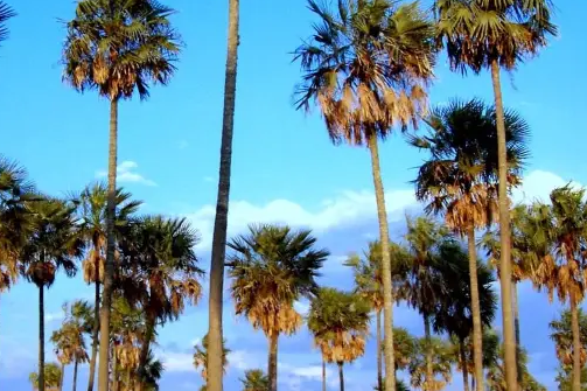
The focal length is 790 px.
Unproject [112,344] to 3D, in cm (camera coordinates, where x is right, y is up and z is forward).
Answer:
(-1058, -875, 4530)

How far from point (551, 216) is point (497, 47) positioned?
49.9ft

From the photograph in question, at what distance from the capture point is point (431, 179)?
2946 cm

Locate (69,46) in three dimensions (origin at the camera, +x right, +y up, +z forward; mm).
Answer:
(-7303, 4873, 25540)

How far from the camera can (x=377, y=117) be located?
2357cm

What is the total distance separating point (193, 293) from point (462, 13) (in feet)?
55.1

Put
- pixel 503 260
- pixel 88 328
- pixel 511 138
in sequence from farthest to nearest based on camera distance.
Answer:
pixel 88 328 → pixel 511 138 → pixel 503 260

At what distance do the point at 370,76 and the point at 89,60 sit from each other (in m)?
9.08

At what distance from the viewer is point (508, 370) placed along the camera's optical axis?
860 inches

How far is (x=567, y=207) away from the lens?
36.0 m

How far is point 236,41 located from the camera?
18086mm

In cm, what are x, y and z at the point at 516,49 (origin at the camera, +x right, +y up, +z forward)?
(636, 417, 2378)

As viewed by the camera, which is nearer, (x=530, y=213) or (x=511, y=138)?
(x=511, y=138)

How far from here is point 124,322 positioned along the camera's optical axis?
46414 millimetres

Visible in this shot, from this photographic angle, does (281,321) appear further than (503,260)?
Yes

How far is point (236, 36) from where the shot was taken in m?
18.1

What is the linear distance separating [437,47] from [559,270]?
17.1m

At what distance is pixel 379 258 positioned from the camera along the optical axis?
138 feet

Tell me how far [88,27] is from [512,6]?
13.0 metres

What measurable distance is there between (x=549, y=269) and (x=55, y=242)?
22289mm

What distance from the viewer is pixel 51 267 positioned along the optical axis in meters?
33.5

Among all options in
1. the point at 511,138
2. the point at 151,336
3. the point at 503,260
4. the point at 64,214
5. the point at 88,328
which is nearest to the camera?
the point at 503,260
